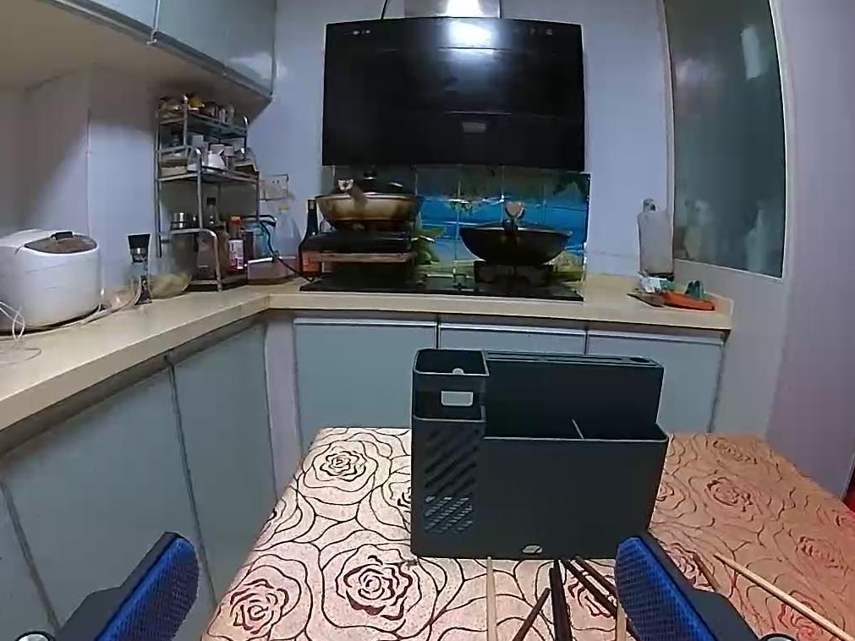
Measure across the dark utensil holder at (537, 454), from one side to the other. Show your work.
Actual span ≈ 17.0 cm
Opposite edges: (536, 557), (541, 354)
Span in pixels = √((541 − 536)² + (557 − 354)²) = 203 px
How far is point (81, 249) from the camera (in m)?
0.949
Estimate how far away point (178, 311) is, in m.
1.044
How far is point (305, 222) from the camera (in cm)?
173.4
